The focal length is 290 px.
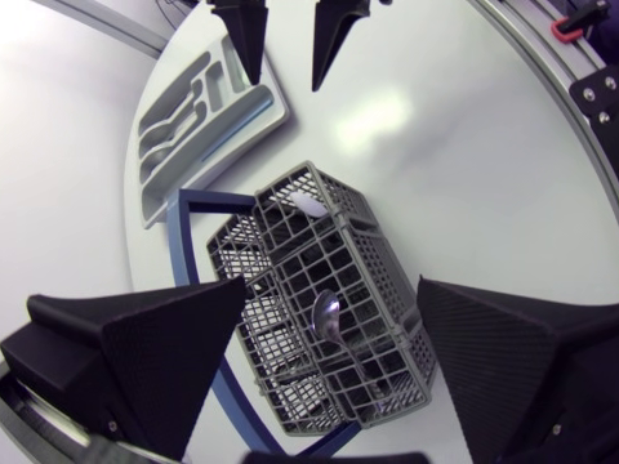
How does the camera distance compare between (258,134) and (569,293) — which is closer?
(569,293)

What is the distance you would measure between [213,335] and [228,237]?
206mm

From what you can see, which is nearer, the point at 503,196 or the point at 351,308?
the point at 351,308

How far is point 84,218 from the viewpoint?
0.59m

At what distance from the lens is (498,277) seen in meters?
0.25

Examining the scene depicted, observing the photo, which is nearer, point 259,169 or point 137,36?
point 259,169

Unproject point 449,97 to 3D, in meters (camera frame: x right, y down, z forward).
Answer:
(0.162, -0.156, 0.286)

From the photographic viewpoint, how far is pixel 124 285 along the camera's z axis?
0.63 m

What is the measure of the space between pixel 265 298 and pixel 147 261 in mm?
465

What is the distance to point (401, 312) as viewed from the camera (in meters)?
0.24

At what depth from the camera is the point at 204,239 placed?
482 millimetres

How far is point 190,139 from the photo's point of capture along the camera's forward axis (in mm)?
451

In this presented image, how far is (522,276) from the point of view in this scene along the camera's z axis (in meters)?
0.24

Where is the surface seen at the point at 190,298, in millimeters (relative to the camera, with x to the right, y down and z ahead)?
(-32, 18, 72)

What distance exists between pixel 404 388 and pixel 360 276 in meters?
0.10

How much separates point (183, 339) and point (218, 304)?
2.1 cm

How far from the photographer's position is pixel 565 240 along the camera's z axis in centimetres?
21.5

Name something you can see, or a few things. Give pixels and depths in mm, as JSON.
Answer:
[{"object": "blue handle", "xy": [212, 197], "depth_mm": 216}, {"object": "spoon", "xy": [328, 316], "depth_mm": 186}]
